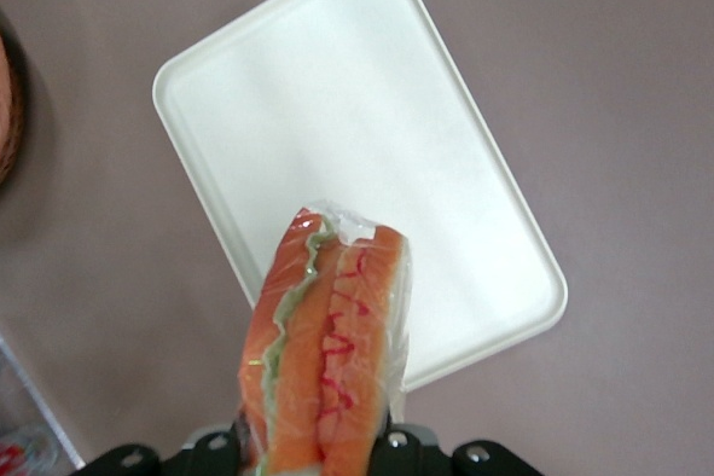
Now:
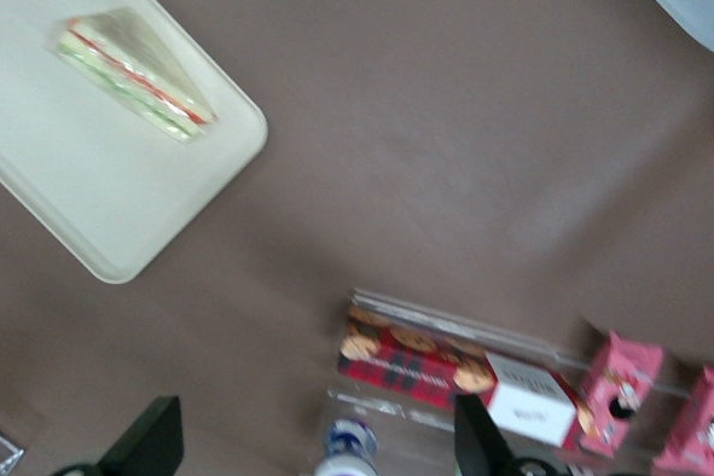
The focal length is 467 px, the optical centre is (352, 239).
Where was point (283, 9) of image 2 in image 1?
[627, 174]
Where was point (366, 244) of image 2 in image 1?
[634, 474]
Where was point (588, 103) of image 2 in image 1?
out of view
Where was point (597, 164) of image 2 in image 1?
out of view
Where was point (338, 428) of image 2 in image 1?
out of view
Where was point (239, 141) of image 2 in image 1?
[523, 307]
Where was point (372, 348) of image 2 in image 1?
out of view
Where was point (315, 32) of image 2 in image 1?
[658, 212]
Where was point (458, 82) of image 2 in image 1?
out of view
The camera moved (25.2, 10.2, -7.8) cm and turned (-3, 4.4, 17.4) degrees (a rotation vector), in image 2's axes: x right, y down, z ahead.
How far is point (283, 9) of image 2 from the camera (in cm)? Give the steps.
Same point in image 1: (627, 174)
Lens distortion: small
Corrected for the turn = (627, 174) rotated by (3, -4.4, -17.4) degrees = (550, 80)
Shift in x = 550 - 283 = 267 px
Pixels from centre = 550 - 352 = 198 px
Depth = (focal length · move right - pixels from centre · move ahead) / shift = (467 · 25.2 - 198 · (-7.8)) / 267 = (11768.4 - (-1544.4)) / 267 = 13312.8 / 267 = 49.9 cm
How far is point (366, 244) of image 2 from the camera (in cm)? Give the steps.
Same point in image 1: (634, 474)
Lens distortion: small
Corrected for the turn = (634, 474) rotated by (3, -4.4, -17.4) degrees = (632, 352)
Shift in x = 632 - 366 = 266 px
Pixels from centre = 632 - 352 = 280 px
Depth = (focal length · move right - pixels from centre · move ahead) / shift = (467 · 25.2 - 280 · (-7.8)) / 266 = (11768.4 - (-2184)) / 266 = 13952.4 / 266 = 52.5 cm
